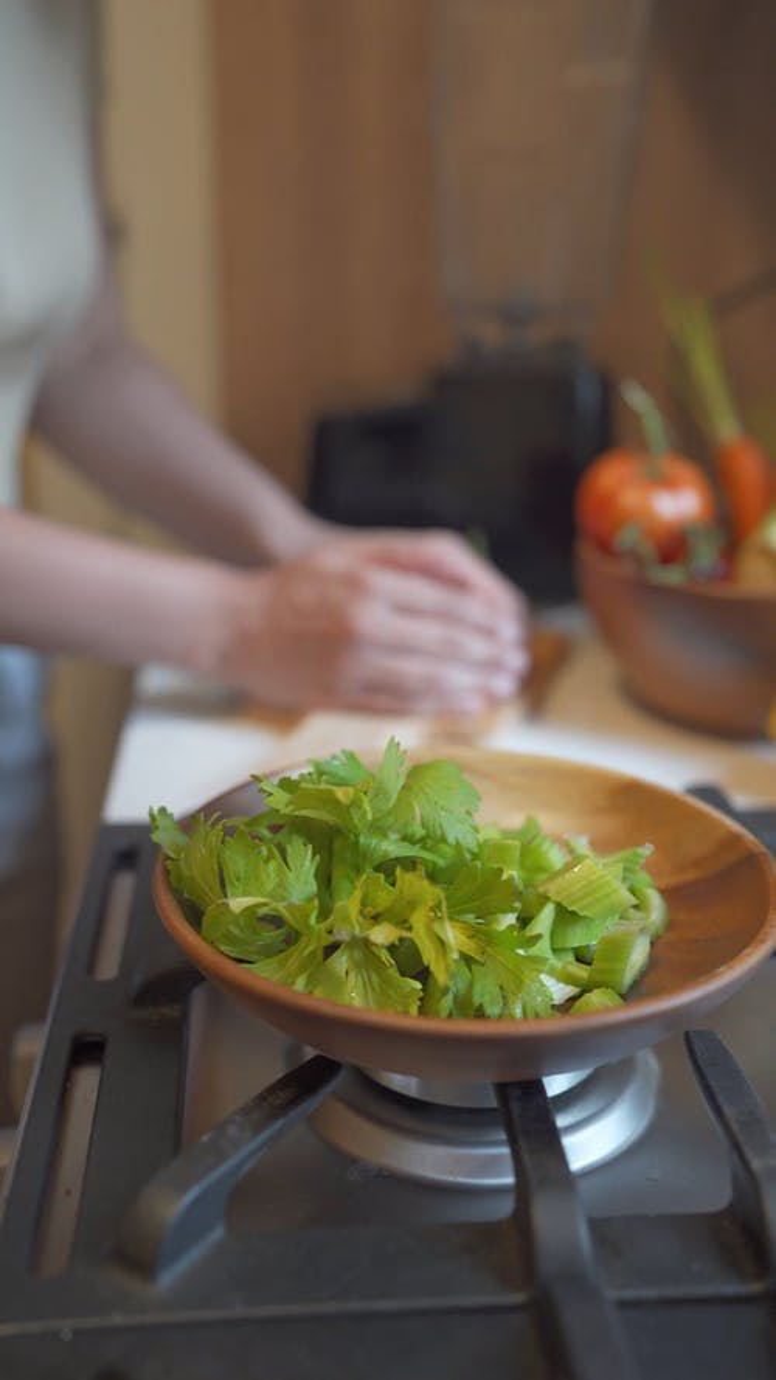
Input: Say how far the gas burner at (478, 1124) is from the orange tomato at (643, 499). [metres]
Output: 0.450
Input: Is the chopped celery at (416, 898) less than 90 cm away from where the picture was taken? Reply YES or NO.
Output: YES.
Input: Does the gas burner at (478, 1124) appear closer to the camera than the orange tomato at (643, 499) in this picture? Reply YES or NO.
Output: YES.
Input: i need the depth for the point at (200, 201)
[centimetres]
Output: 126.5
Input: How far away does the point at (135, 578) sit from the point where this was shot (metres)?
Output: 0.951
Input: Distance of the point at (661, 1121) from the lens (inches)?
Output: 27.5
